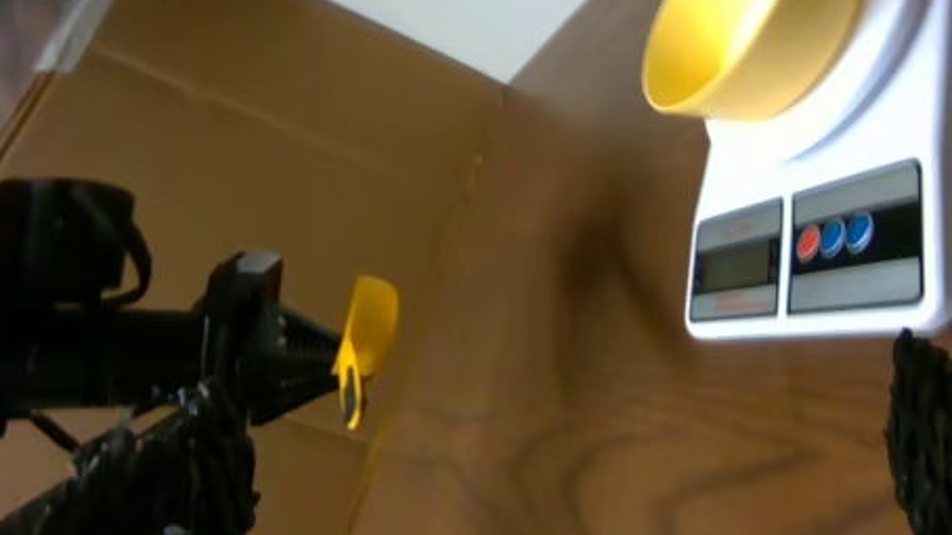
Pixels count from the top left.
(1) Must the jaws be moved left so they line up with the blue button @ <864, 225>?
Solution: No
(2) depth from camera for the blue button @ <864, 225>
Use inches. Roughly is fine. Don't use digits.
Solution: Eleven inches
